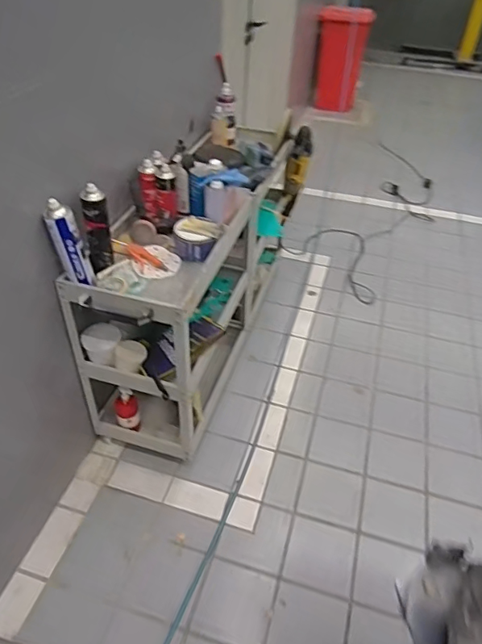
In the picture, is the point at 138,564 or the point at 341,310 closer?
the point at 138,564

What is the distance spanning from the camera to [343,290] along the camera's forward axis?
2484 millimetres

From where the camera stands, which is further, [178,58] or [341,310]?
[341,310]

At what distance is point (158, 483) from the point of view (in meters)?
1.620

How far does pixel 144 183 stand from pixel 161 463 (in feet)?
3.133

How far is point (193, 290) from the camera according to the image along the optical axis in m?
1.284

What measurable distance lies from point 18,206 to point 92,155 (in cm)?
37.7

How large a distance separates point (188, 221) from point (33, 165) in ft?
1.465

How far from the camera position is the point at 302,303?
2.385 metres

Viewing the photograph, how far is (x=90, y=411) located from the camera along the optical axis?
159.3cm

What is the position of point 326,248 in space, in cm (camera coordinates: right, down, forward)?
(49.4, -42.8, 277.2)

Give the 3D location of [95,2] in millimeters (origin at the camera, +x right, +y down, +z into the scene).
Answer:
(-389, -853, 1278)

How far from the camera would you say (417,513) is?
159.7 cm

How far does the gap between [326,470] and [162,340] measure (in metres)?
0.734

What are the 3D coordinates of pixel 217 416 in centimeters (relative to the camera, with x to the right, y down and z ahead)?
(-8.8, 34.9, 177.5)

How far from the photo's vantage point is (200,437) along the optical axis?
167.3 centimetres

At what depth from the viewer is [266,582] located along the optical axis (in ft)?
4.575

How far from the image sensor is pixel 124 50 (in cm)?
146.6

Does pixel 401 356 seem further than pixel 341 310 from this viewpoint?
No

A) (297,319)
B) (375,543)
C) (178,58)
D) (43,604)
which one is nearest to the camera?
(43,604)

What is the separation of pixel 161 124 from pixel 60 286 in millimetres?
874

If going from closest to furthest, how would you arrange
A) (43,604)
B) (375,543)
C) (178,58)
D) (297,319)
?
(43,604)
(375,543)
(178,58)
(297,319)

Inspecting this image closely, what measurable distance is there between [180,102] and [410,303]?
143.6cm
